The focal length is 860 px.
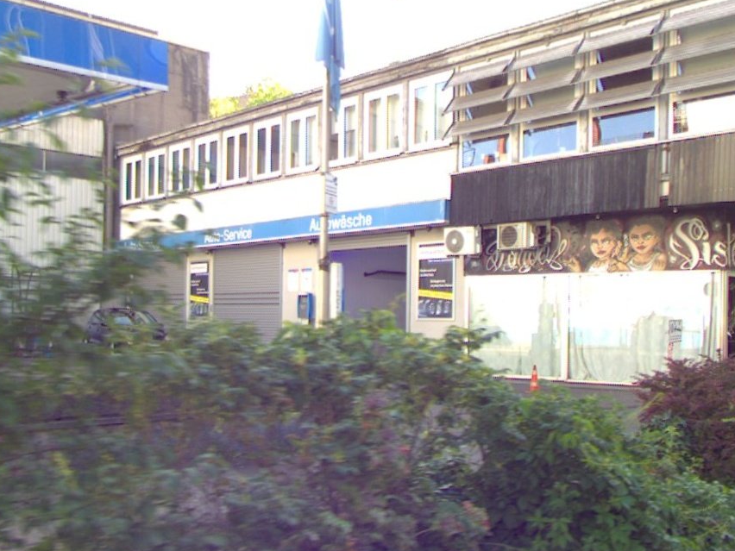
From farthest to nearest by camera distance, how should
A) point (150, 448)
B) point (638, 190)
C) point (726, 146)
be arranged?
point (638, 190), point (726, 146), point (150, 448)

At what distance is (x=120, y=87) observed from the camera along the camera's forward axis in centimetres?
250

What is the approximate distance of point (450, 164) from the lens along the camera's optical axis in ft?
64.8

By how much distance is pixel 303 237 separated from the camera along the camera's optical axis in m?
23.7

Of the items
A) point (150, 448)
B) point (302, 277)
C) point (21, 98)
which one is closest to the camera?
point (21, 98)

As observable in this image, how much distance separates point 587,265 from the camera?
18.4m

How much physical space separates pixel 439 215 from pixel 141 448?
42.6 feet

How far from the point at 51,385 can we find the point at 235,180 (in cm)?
2273

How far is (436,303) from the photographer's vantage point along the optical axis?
2043cm

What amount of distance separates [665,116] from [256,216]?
466 inches

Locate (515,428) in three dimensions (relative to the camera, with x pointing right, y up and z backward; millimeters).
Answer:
(786, -804, -4722)

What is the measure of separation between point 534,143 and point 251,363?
1881cm

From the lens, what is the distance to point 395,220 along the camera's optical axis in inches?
805

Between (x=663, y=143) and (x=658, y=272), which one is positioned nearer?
(x=663, y=143)

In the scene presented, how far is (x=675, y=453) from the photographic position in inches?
221

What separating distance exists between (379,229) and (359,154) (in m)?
1.86

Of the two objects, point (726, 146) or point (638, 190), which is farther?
point (638, 190)

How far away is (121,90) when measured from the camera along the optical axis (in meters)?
2.53

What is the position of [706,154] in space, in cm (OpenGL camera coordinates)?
(581, 199, -1577)

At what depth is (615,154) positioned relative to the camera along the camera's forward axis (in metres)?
16.9

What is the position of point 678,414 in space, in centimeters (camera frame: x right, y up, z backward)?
(236, -104, -684)

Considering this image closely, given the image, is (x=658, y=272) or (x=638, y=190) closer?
(x=638, y=190)

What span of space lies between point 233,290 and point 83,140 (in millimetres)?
7975
